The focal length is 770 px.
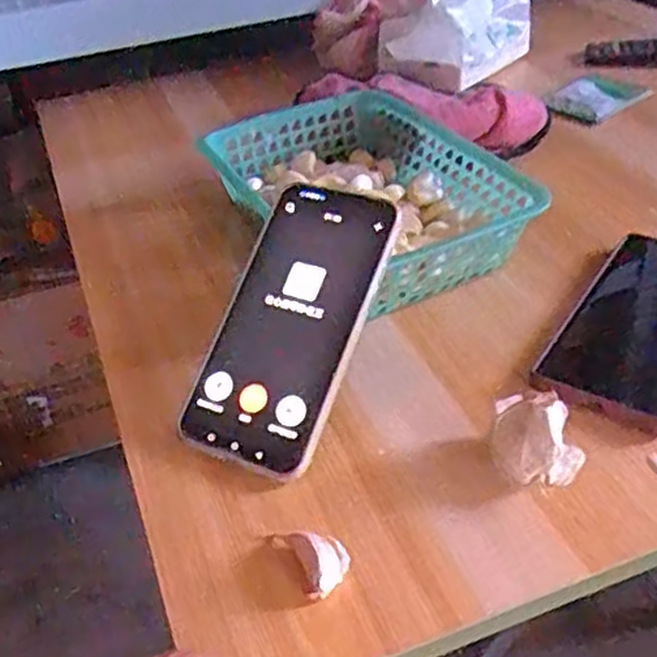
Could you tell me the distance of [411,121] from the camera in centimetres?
59.5

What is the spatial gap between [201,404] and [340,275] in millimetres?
102

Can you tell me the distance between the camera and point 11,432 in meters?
0.91

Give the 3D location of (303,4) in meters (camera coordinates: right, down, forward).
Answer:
(-0.029, -0.372, 0.870)

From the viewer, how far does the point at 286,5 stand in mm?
862

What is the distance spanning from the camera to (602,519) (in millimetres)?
370

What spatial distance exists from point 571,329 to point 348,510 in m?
0.18

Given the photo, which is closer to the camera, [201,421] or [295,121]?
[201,421]

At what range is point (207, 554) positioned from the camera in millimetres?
359

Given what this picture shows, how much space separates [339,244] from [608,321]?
166 mm

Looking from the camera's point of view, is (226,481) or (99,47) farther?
(99,47)

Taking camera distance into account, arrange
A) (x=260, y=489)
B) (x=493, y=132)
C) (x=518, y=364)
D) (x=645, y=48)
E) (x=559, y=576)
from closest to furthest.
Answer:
1. (x=559, y=576)
2. (x=260, y=489)
3. (x=518, y=364)
4. (x=493, y=132)
5. (x=645, y=48)

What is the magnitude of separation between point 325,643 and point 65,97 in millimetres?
641

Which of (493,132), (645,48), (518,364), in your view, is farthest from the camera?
(645,48)

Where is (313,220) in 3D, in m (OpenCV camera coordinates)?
(-0.009, -0.061, 0.435)

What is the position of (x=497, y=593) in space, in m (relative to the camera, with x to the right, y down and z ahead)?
(0.073, 0.115, 0.342)

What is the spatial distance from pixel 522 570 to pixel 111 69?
628mm

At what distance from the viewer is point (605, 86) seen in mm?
723

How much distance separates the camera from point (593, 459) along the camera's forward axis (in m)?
0.40

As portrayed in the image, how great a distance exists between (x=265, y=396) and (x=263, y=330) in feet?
0.13

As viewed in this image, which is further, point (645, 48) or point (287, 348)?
point (645, 48)

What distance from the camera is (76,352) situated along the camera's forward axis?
0.89 m

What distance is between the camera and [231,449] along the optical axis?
39.5 cm
